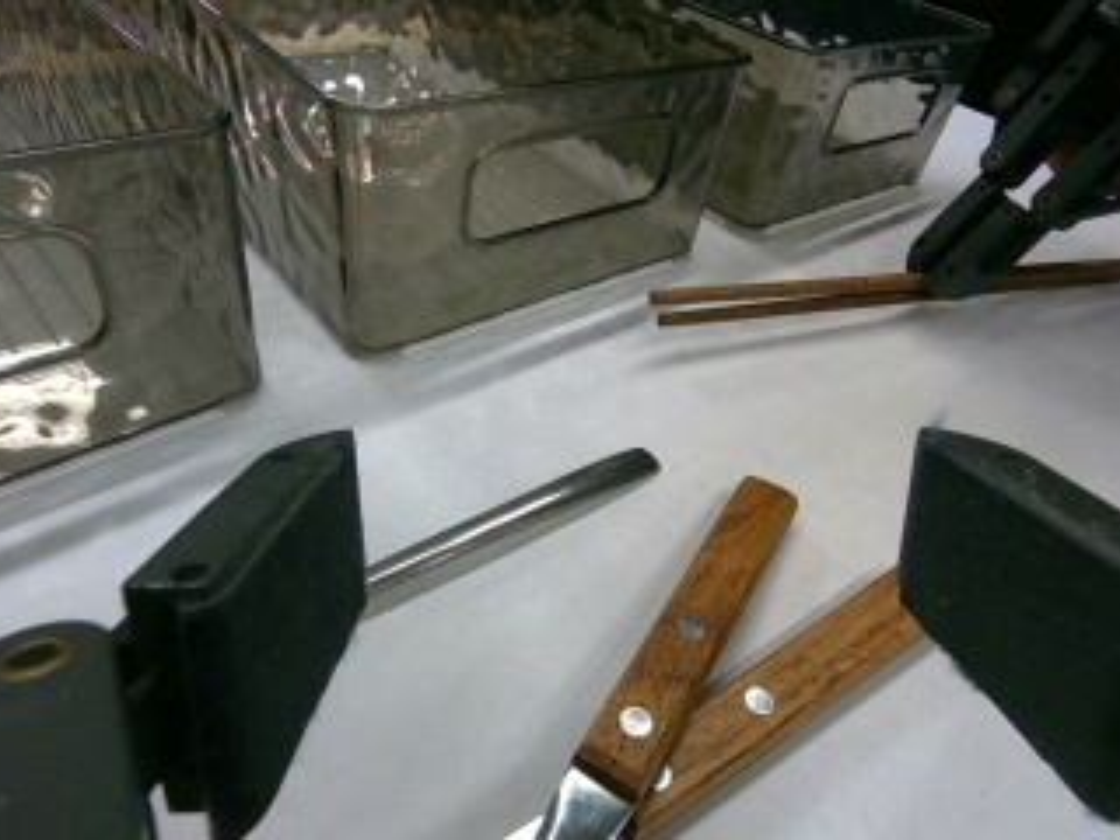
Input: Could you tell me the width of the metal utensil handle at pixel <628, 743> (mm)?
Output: 14 millimetres
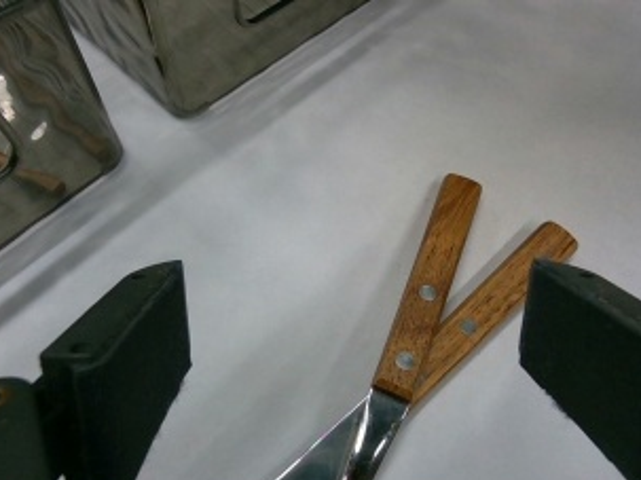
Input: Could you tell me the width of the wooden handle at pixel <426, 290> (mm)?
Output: 14 millimetres
